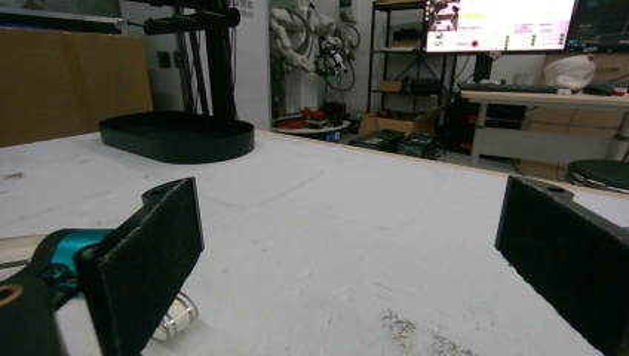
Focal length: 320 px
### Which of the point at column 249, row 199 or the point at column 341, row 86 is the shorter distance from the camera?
The point at column 249, row 199.

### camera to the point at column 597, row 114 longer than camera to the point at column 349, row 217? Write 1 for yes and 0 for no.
1

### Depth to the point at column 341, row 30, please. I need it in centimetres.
329.9 centimeters.

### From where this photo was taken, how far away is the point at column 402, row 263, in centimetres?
22.3 centimeters.

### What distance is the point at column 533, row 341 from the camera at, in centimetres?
16.2 centimeters.

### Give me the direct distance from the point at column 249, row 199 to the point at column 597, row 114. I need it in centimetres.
228.4 centimeters.

